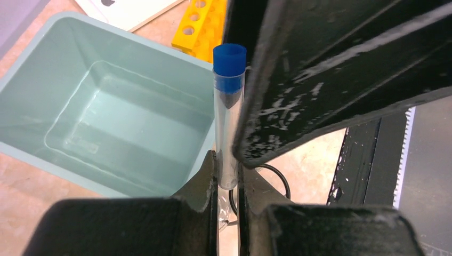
[request] To bring the teal bin at (x=107, y=98) to the middle of the view, should the viewport pan right or left?
[reply] Left.
[request] Were the teal bin at (x=107, y=98) exchanged with an item placed at the very middle of the picture, in which direction, right or left, would the teal bin at (x=107, y=98) be carried?
[reply] Right.
